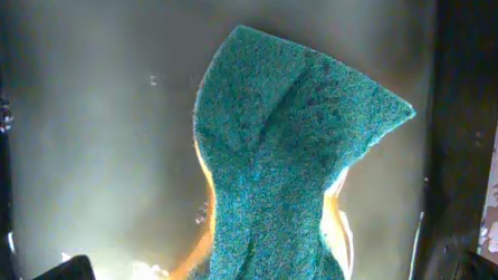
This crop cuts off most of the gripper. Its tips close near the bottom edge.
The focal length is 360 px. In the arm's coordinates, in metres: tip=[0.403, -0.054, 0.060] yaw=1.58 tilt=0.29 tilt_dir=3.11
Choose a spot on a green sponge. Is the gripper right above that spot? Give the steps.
Green sponge: pixel (276, 190)
Spot straight below the gripper: (272, 224)
Gap right in the picture ≈ 0.001 m
Gap up in the picture ≈ 0.012 m
Picture right, in the arm's axes = (cos(yaw), sin(yaw)) = (cos(1.58), sin(1.58)) = (-0.009, 1.000)
Picture up, in the arm's axes = (-sin(yaw), cos(yaw)) = (-1.000, -0.009)
Move = gap right · picture right + gap up · picture up = 0.001 · (-0.009, 1.000) + 0.012 · (-1.000, -0.009) = (-0.012, 0.001) m
New position = tip + move = (0.403, -0.054) + (-0.012, 0.001) = (0.391, -0.053) m
Distance to move = √((-0.012)² + 0.001²) = 0.012 m
Lined up (within 0.02 m)? 0.012 < 0.02, so yes
